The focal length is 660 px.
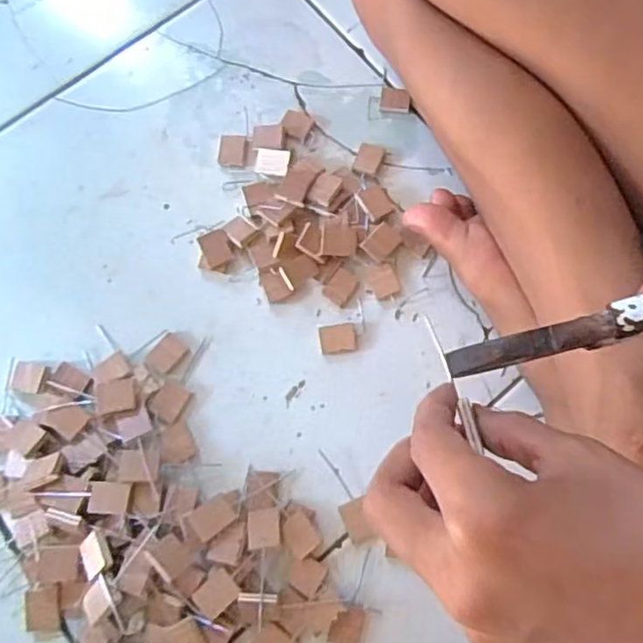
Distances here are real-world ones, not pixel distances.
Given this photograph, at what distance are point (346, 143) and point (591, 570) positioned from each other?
0.36 meters

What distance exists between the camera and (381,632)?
422 millimetres

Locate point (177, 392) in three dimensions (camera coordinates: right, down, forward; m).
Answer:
(-0.096, 0.046, 0.470)

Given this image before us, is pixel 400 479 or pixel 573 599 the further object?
pixel 400 479

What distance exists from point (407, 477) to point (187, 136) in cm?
34.8

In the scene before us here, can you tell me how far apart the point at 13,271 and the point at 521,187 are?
0.36m

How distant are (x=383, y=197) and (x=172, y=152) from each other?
6.63 inches

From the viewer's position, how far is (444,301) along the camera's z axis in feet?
1.51

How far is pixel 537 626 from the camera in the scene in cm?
20.8

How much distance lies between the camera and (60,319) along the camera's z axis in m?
0.49

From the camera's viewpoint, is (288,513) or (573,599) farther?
(288,513)

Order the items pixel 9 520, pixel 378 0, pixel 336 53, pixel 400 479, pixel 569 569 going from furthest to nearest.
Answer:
pixel 336 53
pixel 9 520
pixel 378 0
pixel 400 479
pixel 569 569

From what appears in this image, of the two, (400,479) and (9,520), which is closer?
(400,479)

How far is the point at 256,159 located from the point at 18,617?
332mm

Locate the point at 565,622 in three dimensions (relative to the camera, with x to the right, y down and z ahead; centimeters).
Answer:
(7.5, 9.1, 20.7)

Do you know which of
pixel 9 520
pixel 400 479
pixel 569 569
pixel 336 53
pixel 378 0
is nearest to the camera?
pixel 569 569

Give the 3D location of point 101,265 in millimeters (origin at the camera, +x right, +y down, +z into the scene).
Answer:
(-158, -43, 498)

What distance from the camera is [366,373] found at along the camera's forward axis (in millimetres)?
461

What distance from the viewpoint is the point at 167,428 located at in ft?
1.52

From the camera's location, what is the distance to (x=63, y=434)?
461 mm

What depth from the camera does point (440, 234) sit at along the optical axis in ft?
1.37

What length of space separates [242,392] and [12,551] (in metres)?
0.17

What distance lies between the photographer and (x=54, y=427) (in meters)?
0.46
